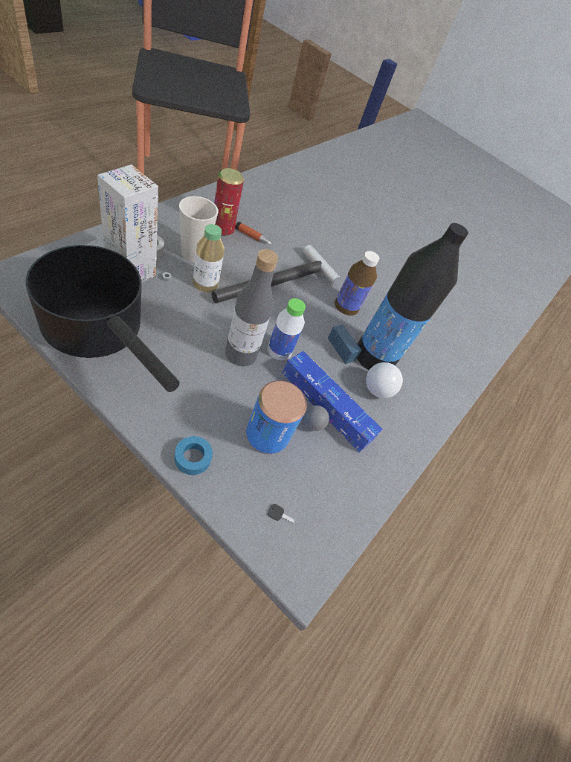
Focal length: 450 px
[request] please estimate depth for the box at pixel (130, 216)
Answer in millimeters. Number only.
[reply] 739
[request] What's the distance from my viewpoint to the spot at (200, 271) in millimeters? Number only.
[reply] 866
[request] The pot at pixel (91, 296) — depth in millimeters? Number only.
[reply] 823
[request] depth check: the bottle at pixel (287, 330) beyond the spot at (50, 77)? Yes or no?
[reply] no
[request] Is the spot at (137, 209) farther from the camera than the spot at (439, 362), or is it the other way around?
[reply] spot at (439, 362)
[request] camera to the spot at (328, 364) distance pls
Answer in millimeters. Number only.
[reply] 878
